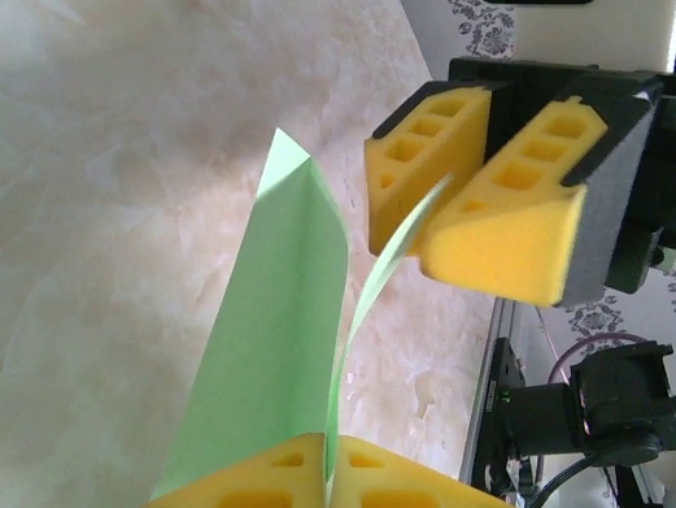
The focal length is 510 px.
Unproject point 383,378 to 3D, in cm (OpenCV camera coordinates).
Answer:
(2.9, 7.9, 32.2)

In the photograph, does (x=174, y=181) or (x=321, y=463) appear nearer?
(x=321, y=463)

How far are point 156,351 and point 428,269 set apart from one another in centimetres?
11.1

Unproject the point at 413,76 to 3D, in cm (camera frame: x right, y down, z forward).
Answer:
(7.9, -18.7, 54.9)

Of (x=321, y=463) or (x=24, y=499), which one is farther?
(x=24, y=499)

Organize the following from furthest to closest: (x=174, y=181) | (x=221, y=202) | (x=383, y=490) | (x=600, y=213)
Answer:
(x=221, y=202) → (x=174, y=181) → (x=600, y=213) → (x=383, y=490)

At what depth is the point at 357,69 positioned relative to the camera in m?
0.425

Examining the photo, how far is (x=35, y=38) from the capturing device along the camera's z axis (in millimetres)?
179

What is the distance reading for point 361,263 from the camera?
34.1cm

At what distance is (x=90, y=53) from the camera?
0.197m

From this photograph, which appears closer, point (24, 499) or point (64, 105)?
point (24, 499)

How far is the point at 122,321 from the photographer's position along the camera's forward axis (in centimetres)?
17.7

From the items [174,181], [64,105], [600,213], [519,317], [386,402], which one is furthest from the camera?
[519,317]

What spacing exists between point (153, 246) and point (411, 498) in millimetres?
156

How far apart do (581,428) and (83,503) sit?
0.398 m

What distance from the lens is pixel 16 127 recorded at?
0.536 feet

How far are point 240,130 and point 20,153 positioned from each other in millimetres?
121

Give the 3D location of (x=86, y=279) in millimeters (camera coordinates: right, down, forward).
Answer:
(-86, 9, 170)

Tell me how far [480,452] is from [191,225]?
1.056 ft

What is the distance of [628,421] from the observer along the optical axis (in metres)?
0.392

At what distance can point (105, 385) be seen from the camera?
16.5 cm

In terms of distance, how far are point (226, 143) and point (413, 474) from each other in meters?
0.211

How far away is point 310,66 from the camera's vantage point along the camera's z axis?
0.354 metres
